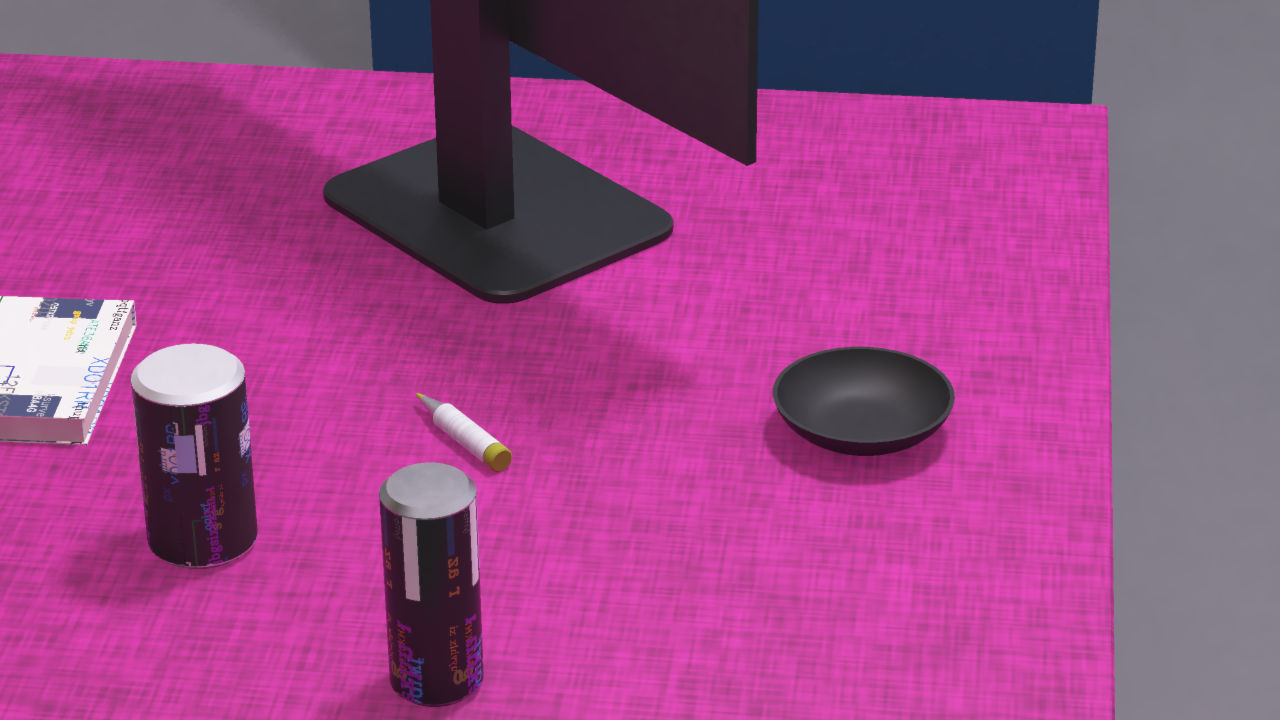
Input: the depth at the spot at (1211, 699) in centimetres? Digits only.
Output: 283
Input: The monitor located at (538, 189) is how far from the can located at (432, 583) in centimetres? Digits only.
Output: 60
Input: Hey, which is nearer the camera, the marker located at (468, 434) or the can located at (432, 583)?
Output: can
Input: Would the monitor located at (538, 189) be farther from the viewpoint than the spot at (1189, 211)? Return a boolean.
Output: False
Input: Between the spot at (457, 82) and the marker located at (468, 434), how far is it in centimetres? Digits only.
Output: 31
